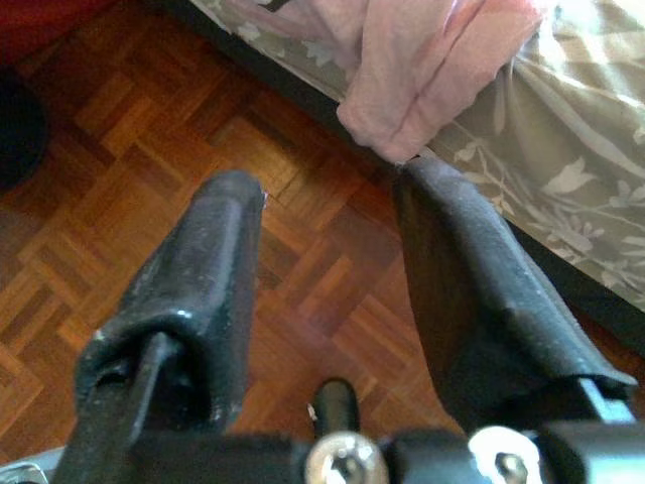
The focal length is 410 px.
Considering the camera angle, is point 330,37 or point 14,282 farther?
point 14,282

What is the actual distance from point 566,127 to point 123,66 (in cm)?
83.3

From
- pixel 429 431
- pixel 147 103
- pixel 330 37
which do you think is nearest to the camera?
pixel 429 431

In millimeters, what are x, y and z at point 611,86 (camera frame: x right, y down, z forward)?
(227, -117, 304)

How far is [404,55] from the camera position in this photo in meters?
0.368

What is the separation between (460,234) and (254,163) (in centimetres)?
71.5

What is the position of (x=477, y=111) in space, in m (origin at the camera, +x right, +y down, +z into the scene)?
(0.152, -0.120, 0.379)

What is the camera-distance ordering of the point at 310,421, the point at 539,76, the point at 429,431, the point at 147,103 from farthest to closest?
1. the point at 147,103
2. the point at 310,421
3. the point at 539,76
4. the point at 429,431

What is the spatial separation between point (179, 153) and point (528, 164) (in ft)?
2.013

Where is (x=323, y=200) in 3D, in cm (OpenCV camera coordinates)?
(1.0, -6.9, 73.7)

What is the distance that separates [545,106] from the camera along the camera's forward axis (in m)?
0.334

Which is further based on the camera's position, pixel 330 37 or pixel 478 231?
pixel 330 37

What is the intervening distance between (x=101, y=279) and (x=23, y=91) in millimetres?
384

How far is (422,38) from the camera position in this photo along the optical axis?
0.343 meters

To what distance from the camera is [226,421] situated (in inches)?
2.63

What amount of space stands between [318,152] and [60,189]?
1.695ft

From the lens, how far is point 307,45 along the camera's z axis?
46.4cm

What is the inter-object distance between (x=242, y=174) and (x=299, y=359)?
0.656 metres

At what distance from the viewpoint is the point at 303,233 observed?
732 mm

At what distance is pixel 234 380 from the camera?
0.216 feet

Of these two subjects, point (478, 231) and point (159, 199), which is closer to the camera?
point (478, 231)

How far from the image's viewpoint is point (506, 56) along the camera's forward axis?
32.2 cm

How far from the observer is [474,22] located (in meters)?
0.318
